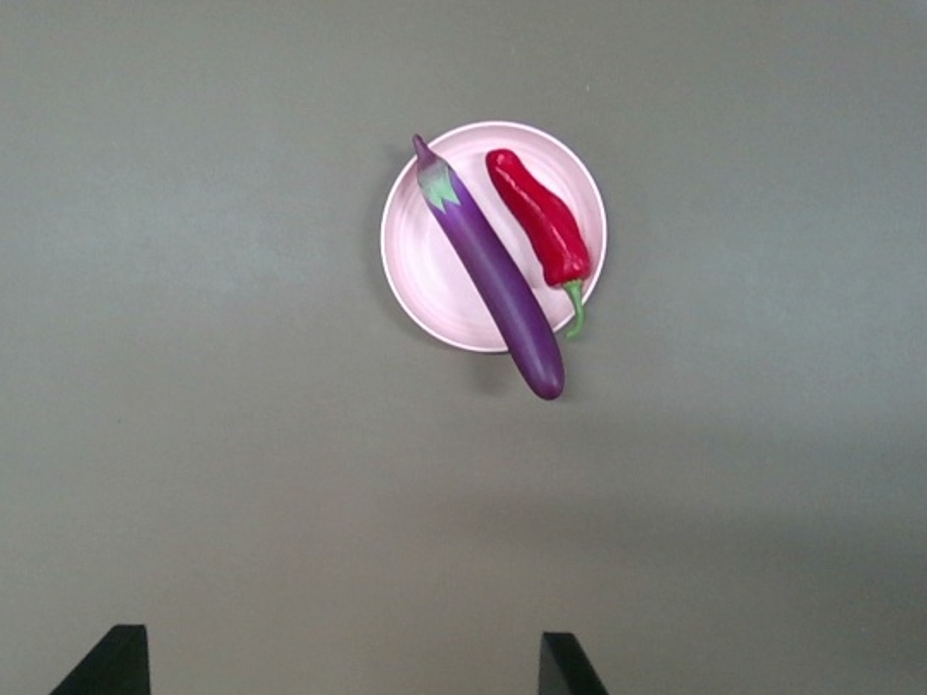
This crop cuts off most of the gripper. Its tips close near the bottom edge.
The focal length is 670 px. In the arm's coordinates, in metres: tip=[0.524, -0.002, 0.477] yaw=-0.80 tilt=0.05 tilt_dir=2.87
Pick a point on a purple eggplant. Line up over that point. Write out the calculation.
Purple eggplant: pixel (496, 278)
Spot straight below the gripper: (396, 428)
Gap right in the image ≈ 0.089 m
Gap up in the image ≈ 0.133 m
Image right, in the arm's axes = (cos(yaw), sin(yaw)) = (cos(-0.80), sin(-0.80)) = (0.697, -0.717)
Image up, in the arm's axes = (-sin(yaw), cos(yaw)) = (0.717, 0.697)
Move = gap right × image right + gap up × image up = 0.089 × (0.697, -0.717) + 0.133 × (0.717, 0.697) = (0.157, 0.029) m
Target = tip + move = (0.524, -0.002) + (0.157, 0.029) = (0.681, 0.027) m
Distance to move = √(0.157² + 0.029²) = 0.160 m
Already lined up (within 0.02 m)? 0.160 ≥ 0.02, so no
